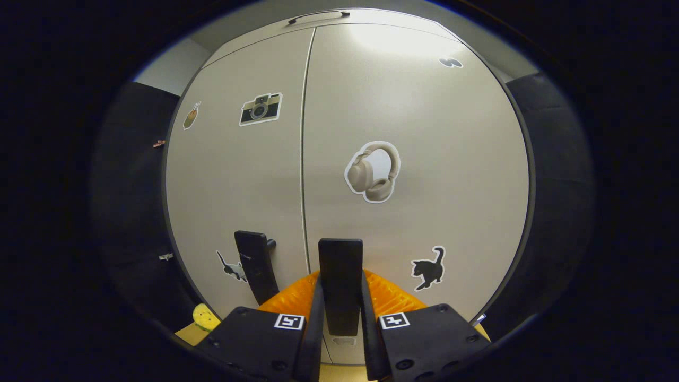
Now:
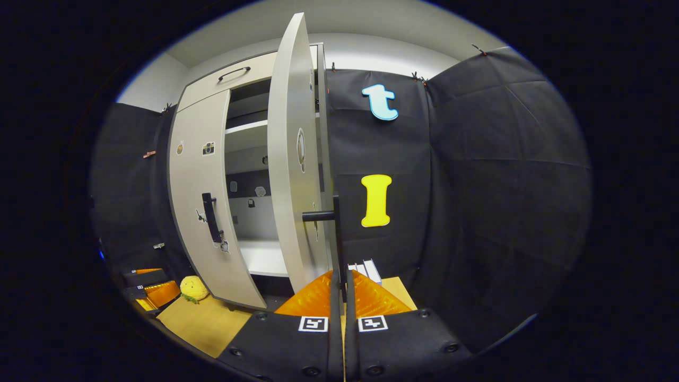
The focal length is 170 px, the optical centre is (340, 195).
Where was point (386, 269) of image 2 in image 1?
hidden
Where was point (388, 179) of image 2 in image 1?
hidden
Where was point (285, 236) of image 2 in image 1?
moved
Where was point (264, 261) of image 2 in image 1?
hidden
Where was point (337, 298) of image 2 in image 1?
on the gripper
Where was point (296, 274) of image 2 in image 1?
moved
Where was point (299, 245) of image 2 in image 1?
moved
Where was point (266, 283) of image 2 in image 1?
hidden
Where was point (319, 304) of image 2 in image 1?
on the gripper
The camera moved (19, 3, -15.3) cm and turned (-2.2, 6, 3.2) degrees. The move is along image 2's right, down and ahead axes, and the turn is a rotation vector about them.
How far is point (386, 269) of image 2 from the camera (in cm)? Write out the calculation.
Same point in image 1: hidden, so can't triangulate
Estimated depth: about 75.8 cm
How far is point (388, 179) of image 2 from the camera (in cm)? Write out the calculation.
Same point in image 1: hidden, so can't triangulate
Estimated depth: about 69.1 cm
